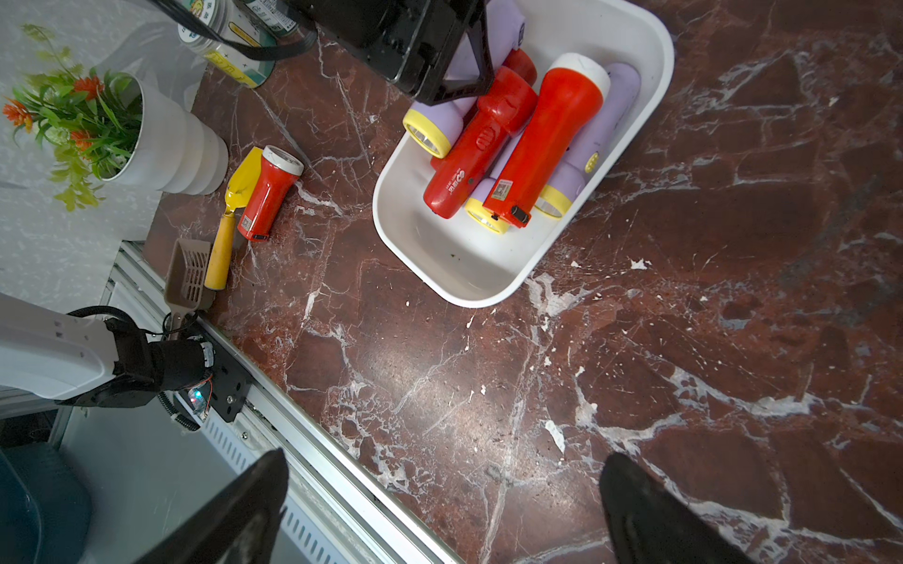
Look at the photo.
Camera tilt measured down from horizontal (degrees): 69
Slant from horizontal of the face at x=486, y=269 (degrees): 5
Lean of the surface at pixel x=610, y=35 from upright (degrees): 9
